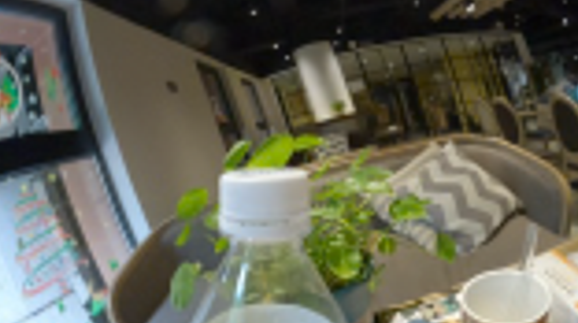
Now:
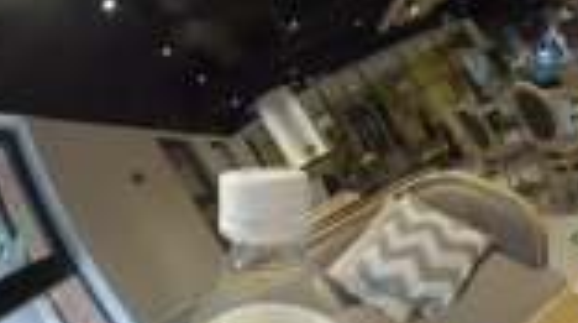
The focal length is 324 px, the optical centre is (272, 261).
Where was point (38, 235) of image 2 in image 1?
[68, 108]
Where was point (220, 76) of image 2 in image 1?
[269, 16]
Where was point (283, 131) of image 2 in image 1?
[315, 84]
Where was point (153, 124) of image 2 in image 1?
[195, 45]
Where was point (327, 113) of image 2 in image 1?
[361, 79]
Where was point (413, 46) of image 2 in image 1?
[459, 41]
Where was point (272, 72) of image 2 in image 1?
[319, 26]
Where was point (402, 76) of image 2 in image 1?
[440, 65]
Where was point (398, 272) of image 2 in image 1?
[436, 204]
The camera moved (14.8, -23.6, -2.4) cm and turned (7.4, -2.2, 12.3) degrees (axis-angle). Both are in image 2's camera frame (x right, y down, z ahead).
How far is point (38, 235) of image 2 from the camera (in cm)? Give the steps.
Same point in image 1: (68, 108)
Lens distortion: too large to triangulate
Estimated depth: about 144.0 cm
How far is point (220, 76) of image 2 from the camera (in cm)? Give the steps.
Same point in image 1: (269, 16)
Lens distortion: too large to triangulate
Estimated depth: about 418.5 cm
